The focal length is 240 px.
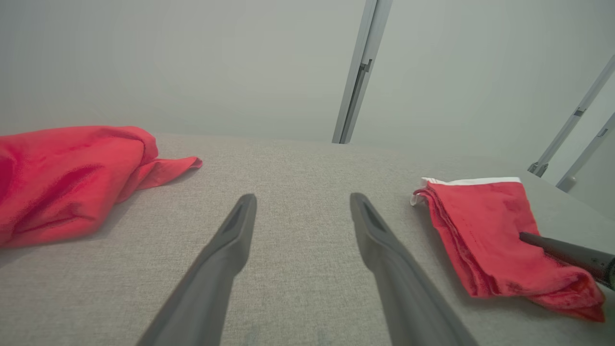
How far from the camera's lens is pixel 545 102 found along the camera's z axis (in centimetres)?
84.9

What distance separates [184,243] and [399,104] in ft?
2.462

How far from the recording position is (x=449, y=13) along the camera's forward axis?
2.102ft

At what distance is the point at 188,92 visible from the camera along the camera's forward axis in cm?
61.8

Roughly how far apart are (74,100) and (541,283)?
89.6 centimetres

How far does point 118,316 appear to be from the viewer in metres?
0.149

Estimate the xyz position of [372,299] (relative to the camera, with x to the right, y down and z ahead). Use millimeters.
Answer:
(53, 104, 188)

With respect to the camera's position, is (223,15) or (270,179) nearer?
(270,179)

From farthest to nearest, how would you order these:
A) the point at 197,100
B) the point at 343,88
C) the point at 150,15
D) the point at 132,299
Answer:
1. the point at 343,88
2. the point at 197,100
3. the point at 150,15
4. the point at 132,299

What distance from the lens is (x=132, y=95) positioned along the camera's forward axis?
59.2 cm

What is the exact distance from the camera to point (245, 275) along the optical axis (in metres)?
0.186

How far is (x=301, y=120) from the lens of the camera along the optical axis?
2.389 feet

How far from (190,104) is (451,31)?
0.764 meters

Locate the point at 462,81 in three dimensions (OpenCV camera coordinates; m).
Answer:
(0.508, -0.281, 0.760)

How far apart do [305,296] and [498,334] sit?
16.0 cm

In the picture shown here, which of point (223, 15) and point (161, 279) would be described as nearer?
point (161, 279)

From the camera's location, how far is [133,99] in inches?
23.52

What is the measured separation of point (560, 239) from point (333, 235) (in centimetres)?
32.0

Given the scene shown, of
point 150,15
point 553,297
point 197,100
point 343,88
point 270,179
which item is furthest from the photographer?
point 343,88

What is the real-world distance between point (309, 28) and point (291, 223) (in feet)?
1.782

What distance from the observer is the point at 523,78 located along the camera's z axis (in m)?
0.784

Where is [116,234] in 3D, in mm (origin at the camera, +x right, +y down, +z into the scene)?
(-162, 56, 199)

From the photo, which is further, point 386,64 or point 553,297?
point 386,64
